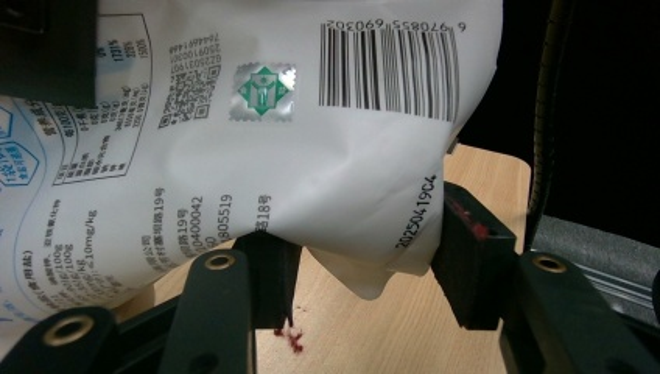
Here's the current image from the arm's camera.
the point at (291,349) distance from viewpoint:
19.1 cm
depth of the point at (593,246):
115.9 cm
the point at (301,273)–the point at (279,228) distance:
17.8 cm
measured depth of the point at (301,273):
23.8 cm
the point at (279,228) distance from lens:
6.8 cm
est. distance the point at (598,254) to the point at (593,246):
3.8 cm
